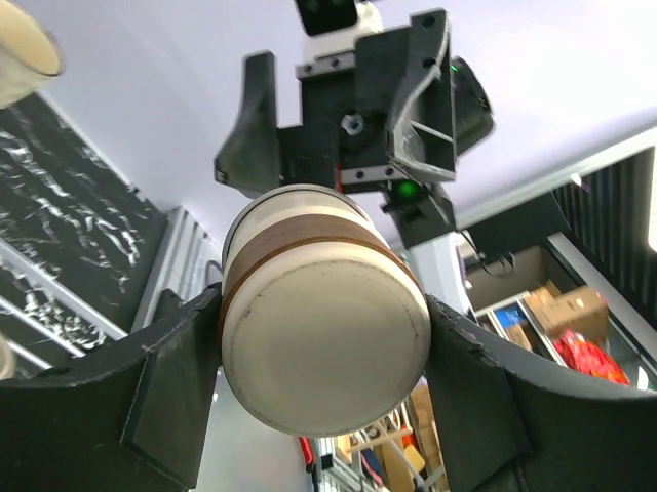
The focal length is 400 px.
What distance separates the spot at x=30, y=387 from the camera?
0.050 m

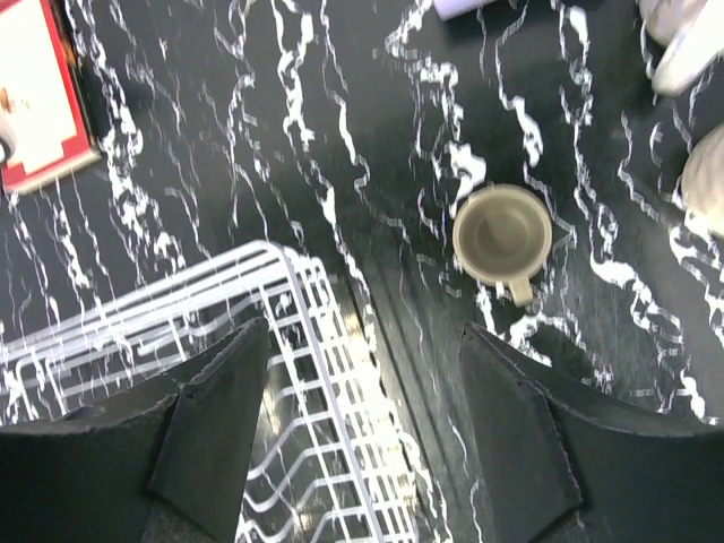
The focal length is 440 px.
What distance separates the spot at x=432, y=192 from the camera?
0.374 m

